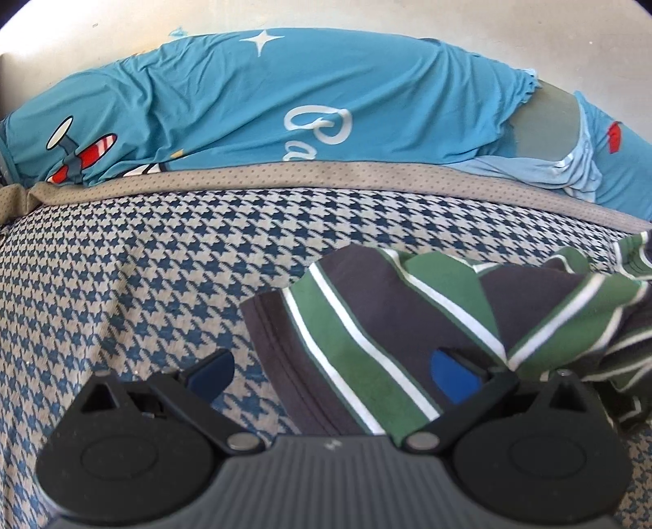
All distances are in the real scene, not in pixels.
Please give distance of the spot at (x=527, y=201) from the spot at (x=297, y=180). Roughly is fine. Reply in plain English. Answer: Straight-line distance, the spot at (x=527, y=201) to the spot at (x=297, y=180): 29 cm.
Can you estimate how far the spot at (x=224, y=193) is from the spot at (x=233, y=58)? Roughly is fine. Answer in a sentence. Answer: Measured in 3D, the distance from the spot at (x=233, y=58) to the spot at (x=224, y=193) is 16 cm.
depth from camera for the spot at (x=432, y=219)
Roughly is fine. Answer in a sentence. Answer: From the viewpoint of this photo, the spot at (x=432, y=219) is 29 cm away.
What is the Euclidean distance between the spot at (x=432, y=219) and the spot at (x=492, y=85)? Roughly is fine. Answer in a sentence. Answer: distance from the spot at (x=432, y=219) to the spot at (x=492, y=85) is roughly 20 cm
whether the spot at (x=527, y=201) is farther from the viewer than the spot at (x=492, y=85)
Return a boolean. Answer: true
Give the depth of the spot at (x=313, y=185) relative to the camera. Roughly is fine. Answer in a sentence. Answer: The spot at (x=313, y=185) appears at a camera distance of 32 cm.
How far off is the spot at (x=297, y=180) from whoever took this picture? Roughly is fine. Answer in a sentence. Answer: The range from the camera to the spot at (x=297, y=180) is 32 cm.
